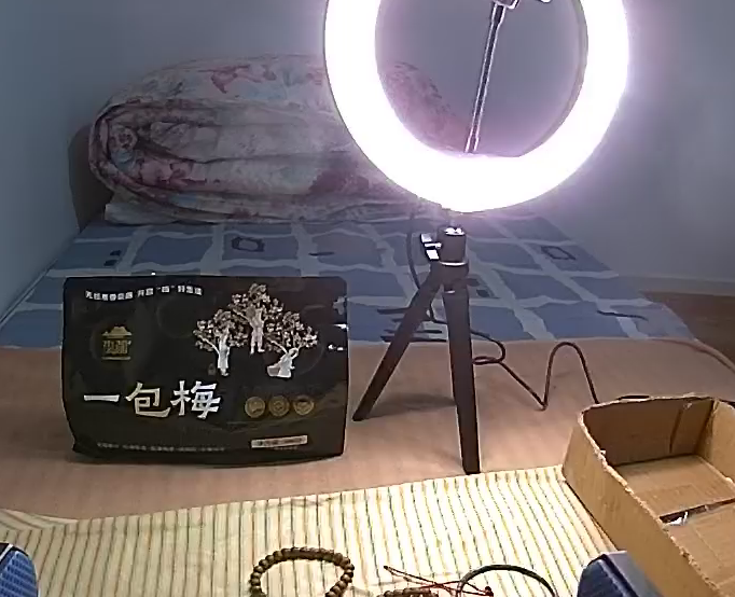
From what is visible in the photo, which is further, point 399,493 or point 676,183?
point 676,183

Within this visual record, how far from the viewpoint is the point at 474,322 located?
2.860 feet

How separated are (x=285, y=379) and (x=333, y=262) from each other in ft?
1.832

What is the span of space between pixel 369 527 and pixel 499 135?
1.029 ft

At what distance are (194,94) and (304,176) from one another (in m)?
0.265

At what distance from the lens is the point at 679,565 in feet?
1.175

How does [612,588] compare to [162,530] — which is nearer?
[612,588]

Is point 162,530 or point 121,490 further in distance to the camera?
point 121,490

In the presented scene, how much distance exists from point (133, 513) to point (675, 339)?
0.713m

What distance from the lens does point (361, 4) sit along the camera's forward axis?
42.0cm

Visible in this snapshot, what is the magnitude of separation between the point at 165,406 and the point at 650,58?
1811mm

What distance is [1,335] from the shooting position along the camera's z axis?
756mm

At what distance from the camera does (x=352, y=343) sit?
763mm

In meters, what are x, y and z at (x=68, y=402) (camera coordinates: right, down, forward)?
(-0.238, 0.080, 0.488)

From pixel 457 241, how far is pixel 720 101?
177.8cm

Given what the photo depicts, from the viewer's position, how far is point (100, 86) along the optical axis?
4.351ft

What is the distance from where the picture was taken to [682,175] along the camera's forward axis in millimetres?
1915

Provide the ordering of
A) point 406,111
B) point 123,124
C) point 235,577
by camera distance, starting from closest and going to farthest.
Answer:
point 235,577 < point 406,111 < point 123,124

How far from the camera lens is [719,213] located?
1974 millimetres

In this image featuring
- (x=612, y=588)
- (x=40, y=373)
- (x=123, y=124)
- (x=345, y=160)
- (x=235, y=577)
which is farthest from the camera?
(x=345, y=160)

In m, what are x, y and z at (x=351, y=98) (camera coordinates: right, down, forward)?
(-0.009, -0.138, 0.445)

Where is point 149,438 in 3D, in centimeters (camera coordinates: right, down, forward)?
(-17.5, 11.1, 50.6)

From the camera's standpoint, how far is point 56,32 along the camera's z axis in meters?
1.027
